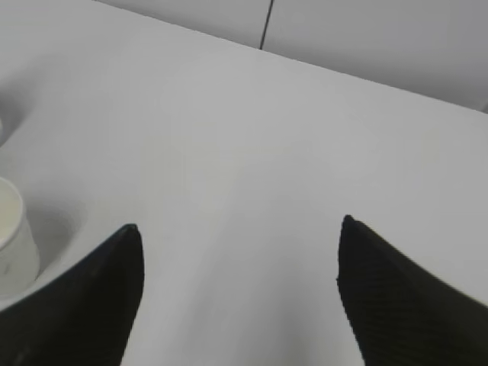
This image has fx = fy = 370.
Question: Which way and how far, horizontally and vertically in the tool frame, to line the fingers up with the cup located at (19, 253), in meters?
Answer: Left by 0.162 meters, down by 0.099 meters

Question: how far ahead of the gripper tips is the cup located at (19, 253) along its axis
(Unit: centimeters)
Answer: 13.3 centimeters

